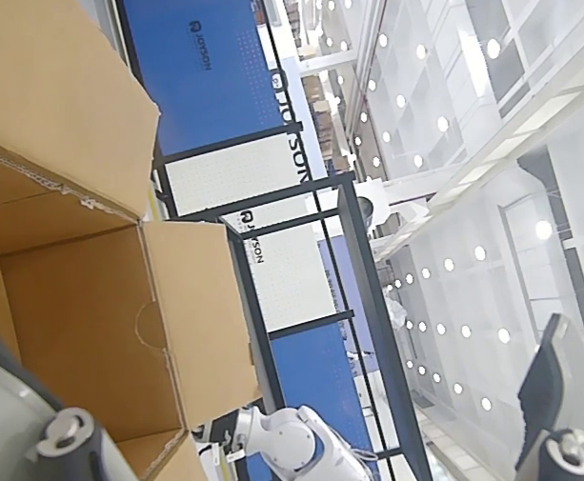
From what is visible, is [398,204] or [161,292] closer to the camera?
[161,292]

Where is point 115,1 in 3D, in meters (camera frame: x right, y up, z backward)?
(-1.263, 1.712, -3.549)

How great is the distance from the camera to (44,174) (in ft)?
1.028

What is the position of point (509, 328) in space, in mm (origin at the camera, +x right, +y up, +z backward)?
(2884, -1143, -5752)

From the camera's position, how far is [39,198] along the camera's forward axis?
35.6cm

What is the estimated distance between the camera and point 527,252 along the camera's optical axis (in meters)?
5.619

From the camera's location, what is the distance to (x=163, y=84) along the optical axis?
11.289ft

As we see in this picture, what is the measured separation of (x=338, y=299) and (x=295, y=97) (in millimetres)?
1546

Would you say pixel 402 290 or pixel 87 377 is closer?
pixel 87 377

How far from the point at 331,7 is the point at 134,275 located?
601.3cm

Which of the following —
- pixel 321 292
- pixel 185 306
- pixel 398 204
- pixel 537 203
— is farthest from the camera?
pixel 398 204

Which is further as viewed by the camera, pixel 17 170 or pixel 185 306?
pixel 185 306

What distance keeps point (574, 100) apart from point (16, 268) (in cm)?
559.5

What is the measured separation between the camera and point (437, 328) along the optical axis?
663.9cm

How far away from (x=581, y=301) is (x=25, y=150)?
587.0cm

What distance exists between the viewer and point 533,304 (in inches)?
217.58

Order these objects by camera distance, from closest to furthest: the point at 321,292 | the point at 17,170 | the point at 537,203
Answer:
the point at 17,170
the point at 321,292
the point at 537,203

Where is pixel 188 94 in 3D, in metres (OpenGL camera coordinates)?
(-0.728, 1.020, -3.419)

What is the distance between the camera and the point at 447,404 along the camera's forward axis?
6.340 metres

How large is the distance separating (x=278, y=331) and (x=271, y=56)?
2.010 meters

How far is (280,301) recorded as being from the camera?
127.97 inches

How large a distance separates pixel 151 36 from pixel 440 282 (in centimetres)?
505.0

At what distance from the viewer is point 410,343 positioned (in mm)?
6737
